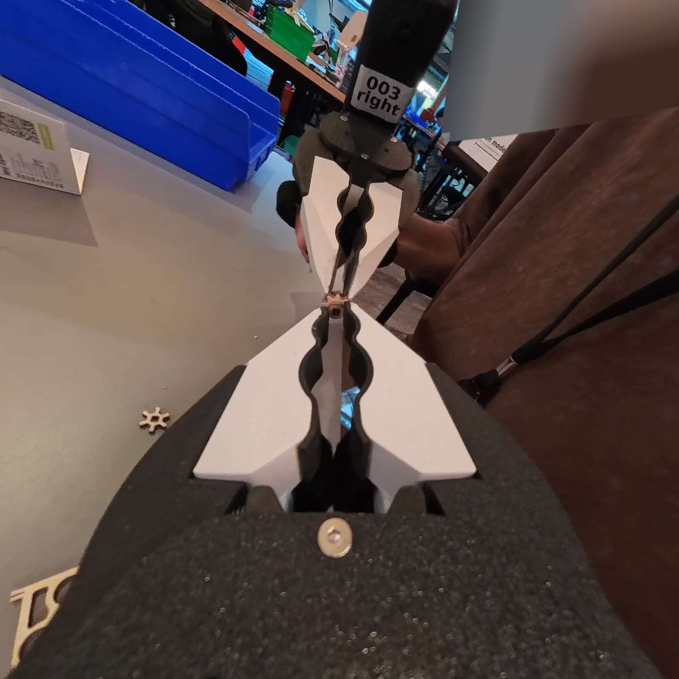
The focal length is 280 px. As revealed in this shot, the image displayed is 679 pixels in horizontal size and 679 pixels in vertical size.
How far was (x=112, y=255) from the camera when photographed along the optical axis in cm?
23.9

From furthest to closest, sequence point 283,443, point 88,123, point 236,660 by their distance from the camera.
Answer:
point 88,123
point 283,443
point 236,660

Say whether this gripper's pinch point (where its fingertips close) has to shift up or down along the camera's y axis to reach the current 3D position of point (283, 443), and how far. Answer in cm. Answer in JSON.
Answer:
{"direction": "down", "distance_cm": 4.0}

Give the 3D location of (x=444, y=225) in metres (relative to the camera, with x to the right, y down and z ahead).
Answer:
(0.147, -0.160, 0.400)

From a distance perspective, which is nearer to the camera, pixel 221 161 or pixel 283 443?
pixel 283 443

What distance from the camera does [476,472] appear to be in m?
0.064

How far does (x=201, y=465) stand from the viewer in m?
0.065

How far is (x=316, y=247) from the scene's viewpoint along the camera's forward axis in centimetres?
16.2

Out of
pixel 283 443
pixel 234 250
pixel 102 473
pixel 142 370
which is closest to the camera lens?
pixel 283 443

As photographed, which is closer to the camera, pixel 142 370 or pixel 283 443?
pixel 283 443

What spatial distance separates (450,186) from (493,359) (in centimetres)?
377.4

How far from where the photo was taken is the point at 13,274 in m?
0.190

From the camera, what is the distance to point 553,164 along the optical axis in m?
0.246

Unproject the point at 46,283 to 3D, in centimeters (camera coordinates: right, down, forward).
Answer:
(-20.2, -3.9, 19.7)

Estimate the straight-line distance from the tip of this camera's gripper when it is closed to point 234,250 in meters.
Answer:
0.227

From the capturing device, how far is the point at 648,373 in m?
0.151

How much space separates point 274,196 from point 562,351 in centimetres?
45.6

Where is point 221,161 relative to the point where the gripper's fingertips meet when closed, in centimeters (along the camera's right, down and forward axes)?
(-15.5, -22.0, 22.1)

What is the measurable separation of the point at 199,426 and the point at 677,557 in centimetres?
21.0

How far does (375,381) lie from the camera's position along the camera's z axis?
0.089 meters

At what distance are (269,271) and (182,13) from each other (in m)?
2.200

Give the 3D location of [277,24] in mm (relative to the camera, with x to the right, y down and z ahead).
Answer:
(-289, -1473, 1334)

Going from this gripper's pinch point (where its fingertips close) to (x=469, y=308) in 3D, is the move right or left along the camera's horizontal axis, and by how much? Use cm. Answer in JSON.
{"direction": "right", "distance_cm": 12.6}

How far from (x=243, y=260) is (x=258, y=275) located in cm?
2.5

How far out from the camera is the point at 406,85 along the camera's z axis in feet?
0.622

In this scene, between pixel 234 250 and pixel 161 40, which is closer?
pixel 234 250

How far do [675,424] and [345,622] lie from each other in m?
0.188
